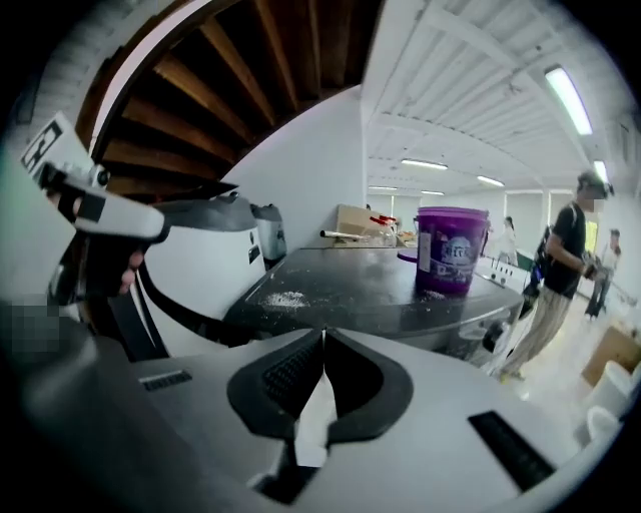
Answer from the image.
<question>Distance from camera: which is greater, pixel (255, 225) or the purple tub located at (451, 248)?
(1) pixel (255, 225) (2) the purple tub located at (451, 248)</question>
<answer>(1)</answer>
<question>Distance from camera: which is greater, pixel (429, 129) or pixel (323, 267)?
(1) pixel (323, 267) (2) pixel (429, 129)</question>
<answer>(2)</answer>
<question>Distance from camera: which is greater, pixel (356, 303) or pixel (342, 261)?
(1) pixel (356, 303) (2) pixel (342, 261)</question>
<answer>(2)</answer>
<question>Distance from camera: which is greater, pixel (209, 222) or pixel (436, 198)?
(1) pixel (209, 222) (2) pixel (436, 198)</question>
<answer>(2)</answer>
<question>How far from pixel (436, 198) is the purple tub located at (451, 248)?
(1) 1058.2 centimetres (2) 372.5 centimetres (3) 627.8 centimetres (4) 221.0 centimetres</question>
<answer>(3)</answer>
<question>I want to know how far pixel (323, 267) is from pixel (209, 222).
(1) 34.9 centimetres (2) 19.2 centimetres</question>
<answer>(1)</answer>
